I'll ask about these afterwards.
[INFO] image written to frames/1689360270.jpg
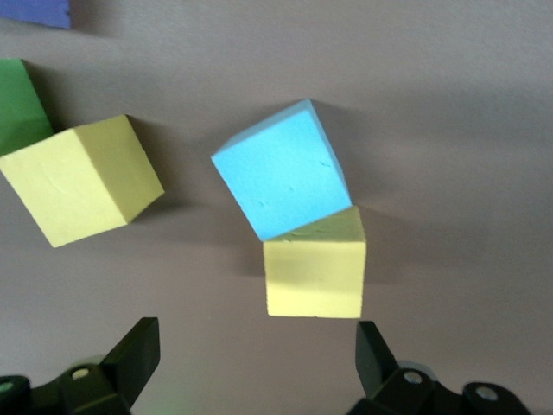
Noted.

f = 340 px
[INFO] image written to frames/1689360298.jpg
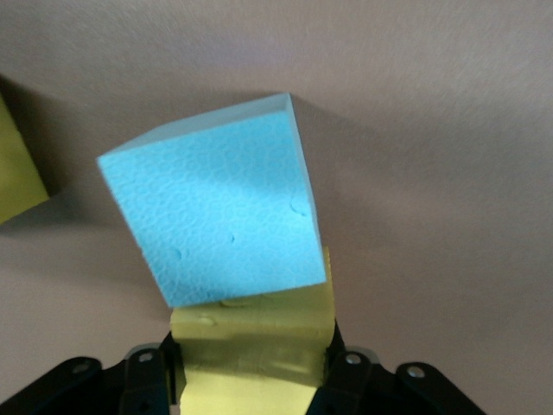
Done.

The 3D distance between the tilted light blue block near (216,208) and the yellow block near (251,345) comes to 5.6 cm.
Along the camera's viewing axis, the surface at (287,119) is 9.5 cm out.
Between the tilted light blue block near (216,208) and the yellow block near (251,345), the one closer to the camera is the tilted light blue block.
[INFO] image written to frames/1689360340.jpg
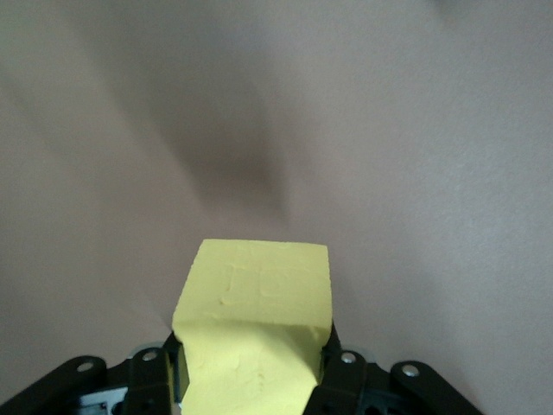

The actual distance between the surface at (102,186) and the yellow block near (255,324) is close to 24.4 cm.
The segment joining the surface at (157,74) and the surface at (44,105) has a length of 11.3 cm.
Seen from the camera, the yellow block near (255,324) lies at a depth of 12.1 cm.
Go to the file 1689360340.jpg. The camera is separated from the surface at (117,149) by 28.4 cm.
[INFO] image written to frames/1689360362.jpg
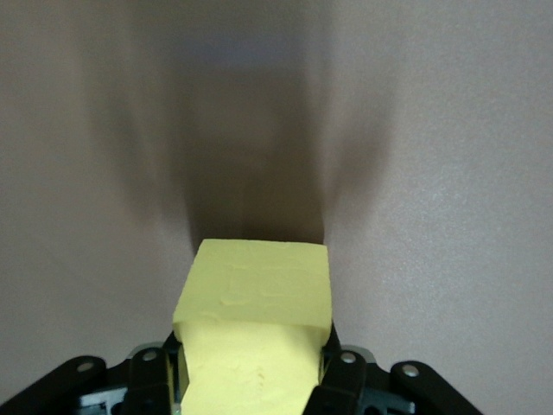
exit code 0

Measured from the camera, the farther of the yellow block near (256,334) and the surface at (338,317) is the surface at (338,317).
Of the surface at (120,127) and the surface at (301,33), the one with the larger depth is the surface at (120,127).
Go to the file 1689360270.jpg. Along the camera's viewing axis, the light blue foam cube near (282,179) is 18.5 cm out.
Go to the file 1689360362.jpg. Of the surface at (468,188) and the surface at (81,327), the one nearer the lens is the surface at (468,188).
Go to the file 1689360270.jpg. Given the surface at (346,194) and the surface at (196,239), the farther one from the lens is the surface at (196,239).
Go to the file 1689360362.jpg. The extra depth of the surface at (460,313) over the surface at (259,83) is 2.6 cm.
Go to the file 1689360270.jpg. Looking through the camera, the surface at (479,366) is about 30.3 cm away.
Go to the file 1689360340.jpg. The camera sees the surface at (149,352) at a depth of 11.7 cm.
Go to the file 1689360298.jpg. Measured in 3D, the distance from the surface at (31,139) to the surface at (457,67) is 20.0 cm.
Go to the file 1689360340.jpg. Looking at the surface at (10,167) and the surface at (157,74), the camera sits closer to the surface at (157,74).
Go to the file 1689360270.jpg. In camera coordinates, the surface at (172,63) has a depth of 22.3 cm.
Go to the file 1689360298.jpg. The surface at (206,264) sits 11.4 cm from the camera.
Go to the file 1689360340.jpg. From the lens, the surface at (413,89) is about 22.1 cm away.
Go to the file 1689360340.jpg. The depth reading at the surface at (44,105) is 28.3 cm.
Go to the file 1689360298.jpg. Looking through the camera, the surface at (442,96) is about 14.5 cm away.
